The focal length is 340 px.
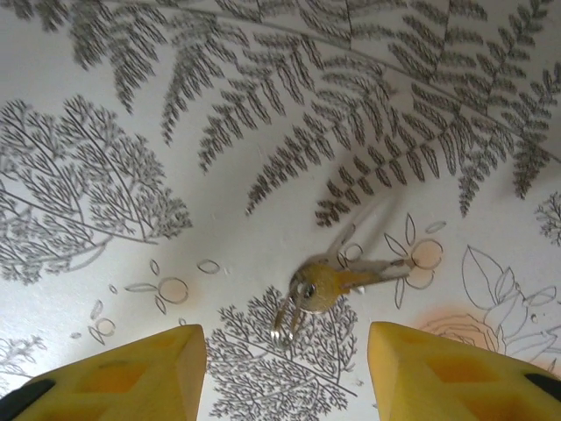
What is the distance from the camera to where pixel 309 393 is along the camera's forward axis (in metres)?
0.122

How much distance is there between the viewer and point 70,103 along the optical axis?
9.1cm

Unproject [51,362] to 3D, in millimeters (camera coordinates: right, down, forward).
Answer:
(-76, 50, 111)

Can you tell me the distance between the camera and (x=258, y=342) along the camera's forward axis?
0.376 ft

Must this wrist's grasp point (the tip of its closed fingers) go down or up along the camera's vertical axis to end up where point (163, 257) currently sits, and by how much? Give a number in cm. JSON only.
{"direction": "up", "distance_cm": 2.1}

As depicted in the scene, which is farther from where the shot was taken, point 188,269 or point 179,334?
point 188,269

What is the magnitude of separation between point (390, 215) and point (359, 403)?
2.82 inches

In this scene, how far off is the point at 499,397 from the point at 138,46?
110mm

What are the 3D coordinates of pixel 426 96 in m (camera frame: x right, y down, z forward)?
(0.041, -0.033, 0.097)

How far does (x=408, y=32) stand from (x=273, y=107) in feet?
0.137

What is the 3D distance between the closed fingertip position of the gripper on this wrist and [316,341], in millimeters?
26

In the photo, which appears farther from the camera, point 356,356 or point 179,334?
point 356,356

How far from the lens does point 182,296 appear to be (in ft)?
0.354

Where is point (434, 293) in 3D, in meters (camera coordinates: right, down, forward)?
(0.051, 0.028, 0.114)

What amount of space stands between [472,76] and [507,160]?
0.093 ft

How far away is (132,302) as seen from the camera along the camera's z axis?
107 millimetres

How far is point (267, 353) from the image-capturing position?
116 mm

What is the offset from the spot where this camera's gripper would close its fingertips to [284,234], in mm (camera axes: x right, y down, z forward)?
(-1, -28, 12)

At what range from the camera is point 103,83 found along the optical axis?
90 millimetres

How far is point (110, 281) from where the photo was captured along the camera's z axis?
105 millimetres

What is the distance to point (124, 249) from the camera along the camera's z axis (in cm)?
10.3

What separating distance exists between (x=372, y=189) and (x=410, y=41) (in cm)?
4.2

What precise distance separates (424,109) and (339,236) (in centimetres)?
4.5

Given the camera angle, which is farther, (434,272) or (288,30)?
(434,272)

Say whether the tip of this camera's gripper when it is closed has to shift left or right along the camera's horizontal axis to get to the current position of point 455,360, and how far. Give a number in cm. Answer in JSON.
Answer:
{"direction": "right", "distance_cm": 3.5}
